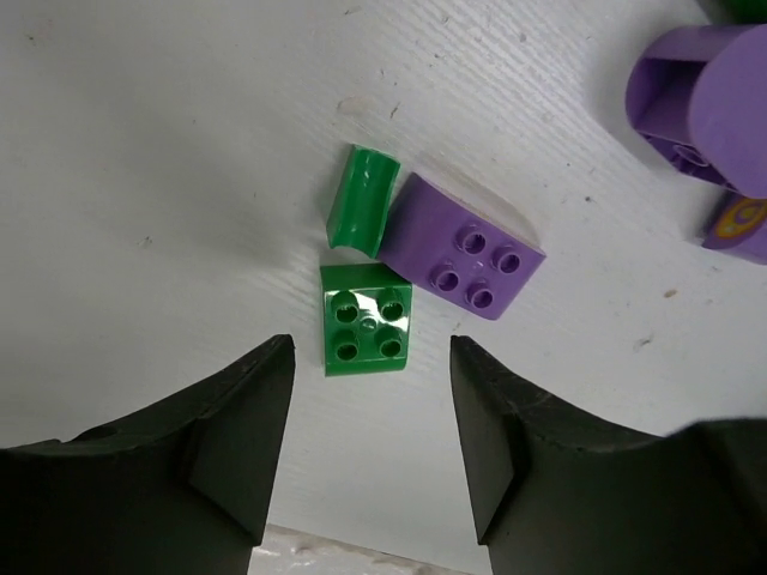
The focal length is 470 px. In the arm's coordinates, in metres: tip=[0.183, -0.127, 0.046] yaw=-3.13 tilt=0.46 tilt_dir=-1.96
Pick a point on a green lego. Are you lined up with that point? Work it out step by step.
Green lego: at (364, 321)
Going straight down, the gripper lands at: (359, 314)
Error right in the picture ≈ 0.002 m
Error up in the picture ≈ -0.003 m
Picture right, in the arm's axes = (cos(yaw), sin(yaw)) = (cos(-3.13), sin(-3.13)) = (-1.000, -0.012)
Picture up, in the arm's axes = (-sin(yaw), cos(yaw)) = (0.012, -1.000)
Move = error right × picture right + error up × picture up = 0.002 × (-1.000, -0.012) + (-0.003) × (0.012, -1.000) = (-0.002, 0.003) m
Goal = tip + move = (0.183, -0.127) + (-0.002, 0.003) = (0.181, -0.124) m
Distance to move = √((-0.002)² + 0.003²) = 0.004 m
Lined up (within 0.02 m)? 0.004 < 0.02, so yes
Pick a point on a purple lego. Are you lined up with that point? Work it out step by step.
Purple lego: at (470, 255)
Going straight down, the gripper lands at: (359, 314)
Error right in the picture ≈ 0.039 m
Error up in the picture ≈ 0.021 m
Picture right, in the arm's axes = (cos(yaw), sin(yaw)) = (cos(-3.13), sin(-3.13)) = (-1.000, -0.012)
Picture up, in the arm's axes = (-sin(yaw), cos(yaw)) = (0.012, -1.000)
Move = error right × picture right + error up × picture up = 0.039 × (-1.000, -0.012) + 0.021 × (0.012, -1.000) = (-0.039, -0.021) m
Goal = tip + move = (0.183, -0.127) + (-0.039, -0.021) = (0.144, -0.148) m
Distance to move = √((-0.039)² + (-0.021)²) = 0.044 m
Lined up (within 0.02 m)? 0.044 ≥ 0.02, so no
